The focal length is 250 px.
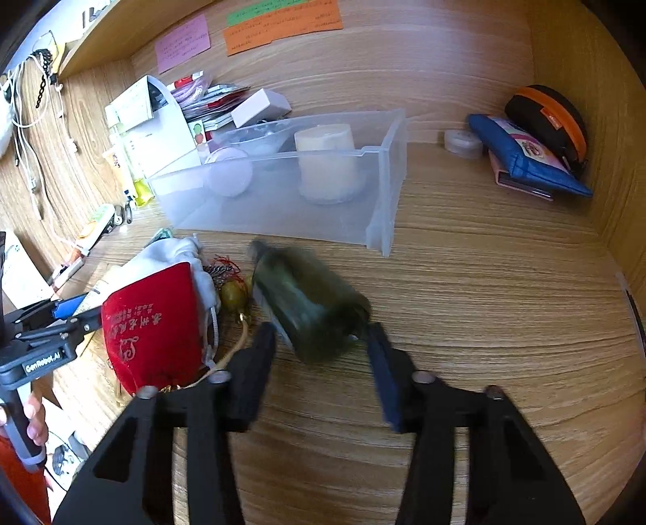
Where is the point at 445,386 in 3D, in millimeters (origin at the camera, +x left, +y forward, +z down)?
(-42, 68, 38)

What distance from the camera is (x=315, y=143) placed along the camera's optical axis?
0.184 m

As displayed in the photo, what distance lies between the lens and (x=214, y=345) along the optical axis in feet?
0.407

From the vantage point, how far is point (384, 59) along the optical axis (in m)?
0.258

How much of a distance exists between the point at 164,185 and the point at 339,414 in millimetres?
245

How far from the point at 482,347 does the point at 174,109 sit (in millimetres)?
423

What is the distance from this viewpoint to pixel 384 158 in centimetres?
11.8

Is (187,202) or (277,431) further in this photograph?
(187,202)

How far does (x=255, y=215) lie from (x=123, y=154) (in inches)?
13.52

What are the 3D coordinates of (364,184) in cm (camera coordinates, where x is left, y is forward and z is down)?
(-2.6, 13.5, -4.8)

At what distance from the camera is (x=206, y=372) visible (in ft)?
0.379

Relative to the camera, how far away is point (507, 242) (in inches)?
6.08

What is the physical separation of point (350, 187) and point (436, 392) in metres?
0.117

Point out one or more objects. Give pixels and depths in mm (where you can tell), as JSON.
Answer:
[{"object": "white box", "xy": [261, 107], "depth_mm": 294}, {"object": "clear plastic bin", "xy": [388, 190]}, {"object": "dark green glass bottle", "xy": [307, 303]}, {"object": "blue pouch", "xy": [525, 162]}]

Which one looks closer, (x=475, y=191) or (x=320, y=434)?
(x=320, y=434)

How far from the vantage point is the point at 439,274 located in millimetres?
145

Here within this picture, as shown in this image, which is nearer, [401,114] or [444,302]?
[444,302]

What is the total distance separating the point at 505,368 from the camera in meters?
0.092
